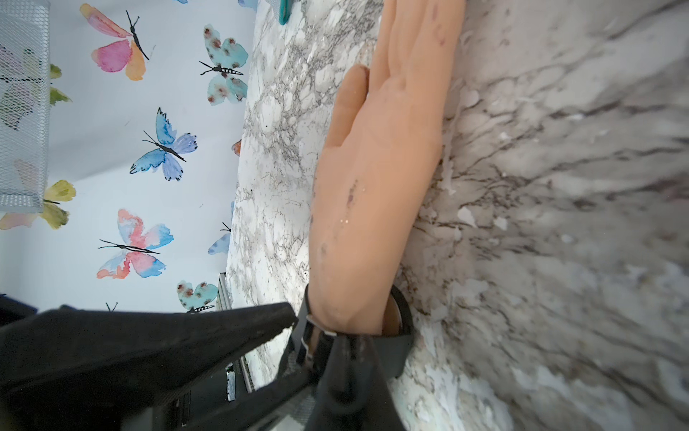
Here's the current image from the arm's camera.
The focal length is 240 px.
Query: Please tell me whether the spot at <603, 177> or the spot at <141, 147> is farther from the camera.
Result: The spot at <141, 147>
Query: Compute the depth of the spot at <207, 72> in camera coordinates.
Result: 55.0 cm
Query: Which of these two is further from the camera: the spot at <158, 147>, the spot at <517, 198>?
Result: The spot at <158, 147>
Query: In this picture, how far from the camera is the spot at <457, 295>?
Result: 10.4 cm
Query: what depth is the spot at <583, 347> at
Result: 7.1 cm
